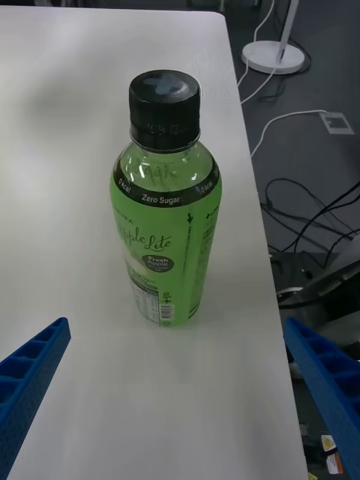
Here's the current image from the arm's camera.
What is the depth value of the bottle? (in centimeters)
Roughly 14.2 cm.
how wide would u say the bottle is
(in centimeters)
5.8 cm, roughly.
